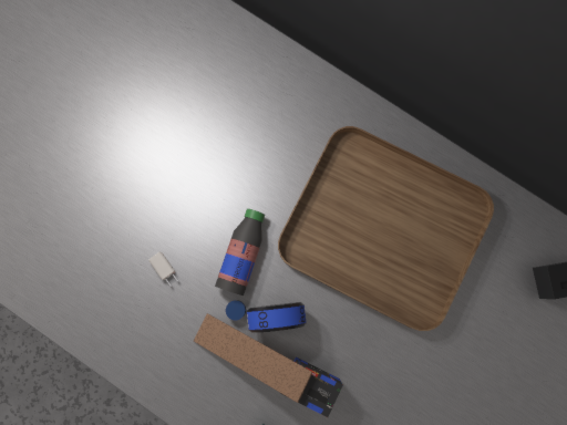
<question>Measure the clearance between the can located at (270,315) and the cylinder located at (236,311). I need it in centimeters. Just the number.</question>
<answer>0.9</answer>
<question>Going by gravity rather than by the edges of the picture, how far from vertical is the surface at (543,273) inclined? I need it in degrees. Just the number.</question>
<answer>1</answer>
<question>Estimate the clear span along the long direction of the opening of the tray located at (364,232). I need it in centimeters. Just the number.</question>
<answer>27.0</answer>
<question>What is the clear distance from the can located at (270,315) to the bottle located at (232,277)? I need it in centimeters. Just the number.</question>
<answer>2.2</answer>
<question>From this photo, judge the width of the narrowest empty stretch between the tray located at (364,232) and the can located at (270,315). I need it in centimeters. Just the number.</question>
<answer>4.1</answer>
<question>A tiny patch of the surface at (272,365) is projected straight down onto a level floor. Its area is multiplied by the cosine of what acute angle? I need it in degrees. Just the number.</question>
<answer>22</answer>
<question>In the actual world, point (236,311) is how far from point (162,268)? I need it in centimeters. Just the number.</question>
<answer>13.2</answer>
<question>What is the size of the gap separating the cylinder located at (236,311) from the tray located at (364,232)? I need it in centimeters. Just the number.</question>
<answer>8.9</answer>
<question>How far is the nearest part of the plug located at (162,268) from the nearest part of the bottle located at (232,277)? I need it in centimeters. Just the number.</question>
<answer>5.9</answer>
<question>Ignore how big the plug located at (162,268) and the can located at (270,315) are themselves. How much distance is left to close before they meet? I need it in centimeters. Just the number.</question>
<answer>11.9</answer>
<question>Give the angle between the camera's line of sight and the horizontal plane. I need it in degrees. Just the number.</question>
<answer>83</answer>
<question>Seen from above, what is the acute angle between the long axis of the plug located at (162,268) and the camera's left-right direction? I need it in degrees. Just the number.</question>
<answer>54</answer>
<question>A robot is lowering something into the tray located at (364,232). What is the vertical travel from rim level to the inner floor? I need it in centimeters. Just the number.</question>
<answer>2.6</answer>
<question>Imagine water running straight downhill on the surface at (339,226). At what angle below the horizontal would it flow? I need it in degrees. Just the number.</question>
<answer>0</answer>
